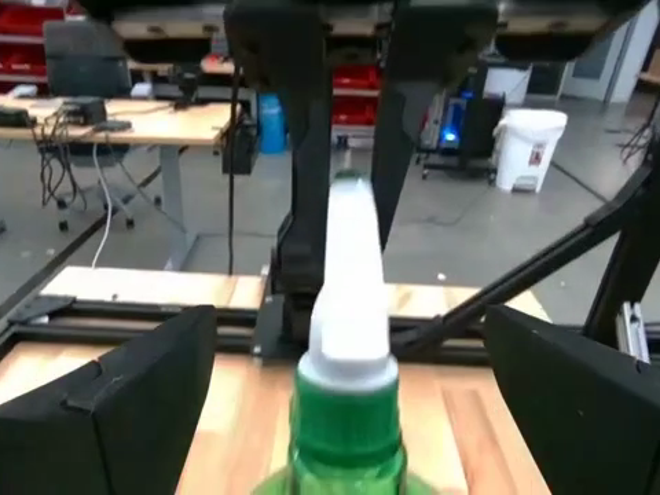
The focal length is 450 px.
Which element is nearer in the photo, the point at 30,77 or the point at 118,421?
the point at 118,421

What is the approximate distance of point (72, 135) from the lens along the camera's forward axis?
5.536ft

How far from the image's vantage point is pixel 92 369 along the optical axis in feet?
0.23

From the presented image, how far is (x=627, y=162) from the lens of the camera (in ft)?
14.89

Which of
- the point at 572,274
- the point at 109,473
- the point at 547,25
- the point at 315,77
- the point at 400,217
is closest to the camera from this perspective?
the point at 109,473

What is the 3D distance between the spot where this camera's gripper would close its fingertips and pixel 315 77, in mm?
82

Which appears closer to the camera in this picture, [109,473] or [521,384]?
[109,473]

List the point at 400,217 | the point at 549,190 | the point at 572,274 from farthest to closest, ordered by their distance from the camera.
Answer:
the point at 549,190
the point at 400,217
the point at 572,274

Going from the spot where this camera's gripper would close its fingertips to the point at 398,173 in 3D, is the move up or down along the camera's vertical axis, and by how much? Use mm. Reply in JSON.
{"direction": "up", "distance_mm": 44}

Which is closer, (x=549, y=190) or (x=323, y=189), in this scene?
(x=323, y=189)

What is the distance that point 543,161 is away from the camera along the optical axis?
3.57 metres

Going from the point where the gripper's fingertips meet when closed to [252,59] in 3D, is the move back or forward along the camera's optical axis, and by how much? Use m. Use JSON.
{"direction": "forward", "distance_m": 0.040}

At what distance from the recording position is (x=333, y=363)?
0.339 feet

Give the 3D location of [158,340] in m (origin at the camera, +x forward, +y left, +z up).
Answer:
(0.084, 0.033, -0.018)

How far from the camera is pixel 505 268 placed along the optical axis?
258.0 cm

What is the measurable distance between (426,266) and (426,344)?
2050 mm

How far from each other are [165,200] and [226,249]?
0.45m

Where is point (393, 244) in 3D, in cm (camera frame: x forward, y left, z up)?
(276.6, -39.1, 2.1)

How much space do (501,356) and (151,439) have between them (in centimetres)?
7.4

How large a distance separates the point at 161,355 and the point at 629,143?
5.67 meters

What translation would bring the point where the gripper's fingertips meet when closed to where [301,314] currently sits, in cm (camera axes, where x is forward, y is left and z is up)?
(41.6, 4.0, -5.9)

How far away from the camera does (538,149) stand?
11.559ft

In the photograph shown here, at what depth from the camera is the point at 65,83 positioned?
2.56 meters

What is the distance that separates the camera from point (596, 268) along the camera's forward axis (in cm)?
265.2

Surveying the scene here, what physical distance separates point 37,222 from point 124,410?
3171 mm

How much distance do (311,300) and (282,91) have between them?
1.281ft

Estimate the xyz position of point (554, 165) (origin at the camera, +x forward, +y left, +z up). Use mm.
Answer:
(4423, -2198, 801)
